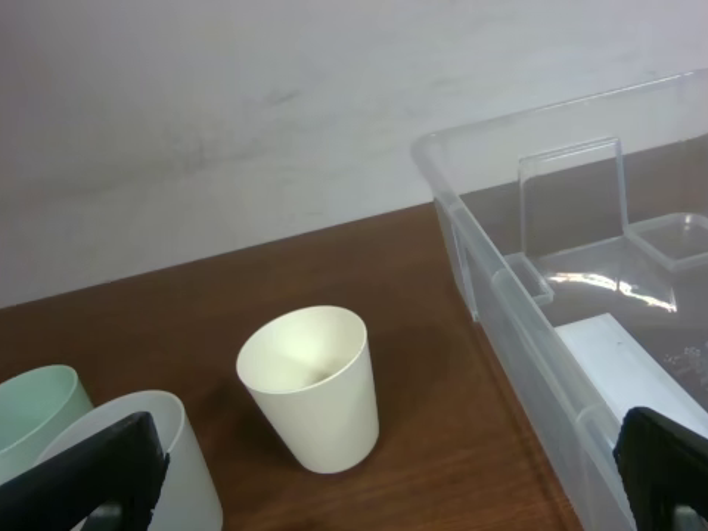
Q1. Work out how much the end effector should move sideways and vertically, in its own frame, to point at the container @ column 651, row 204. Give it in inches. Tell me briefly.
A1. The gripper should go 9.6 inches right and 2.9 inches down.

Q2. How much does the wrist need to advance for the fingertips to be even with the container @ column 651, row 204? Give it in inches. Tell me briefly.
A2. 14.4 inches forward.

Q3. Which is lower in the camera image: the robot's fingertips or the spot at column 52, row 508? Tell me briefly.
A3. In the camera image, the spot at column 52, row 508 appears lower than the robot's fingertips.

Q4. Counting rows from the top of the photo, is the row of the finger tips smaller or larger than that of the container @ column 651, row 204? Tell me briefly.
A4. The row number is larger for the finger tips.

